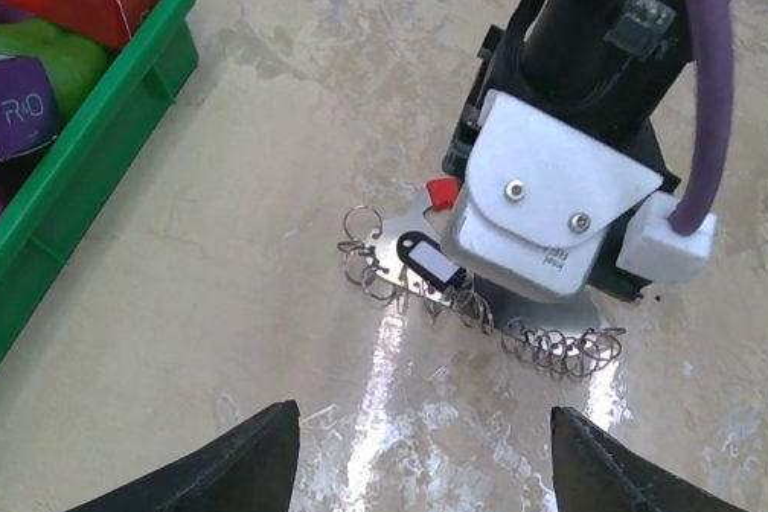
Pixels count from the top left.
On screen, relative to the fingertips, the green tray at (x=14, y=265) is higher.
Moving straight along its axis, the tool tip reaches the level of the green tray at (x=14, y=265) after 5.8 inches.
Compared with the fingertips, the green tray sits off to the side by 8.7 inches to the left.
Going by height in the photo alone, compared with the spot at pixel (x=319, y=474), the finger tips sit higher.
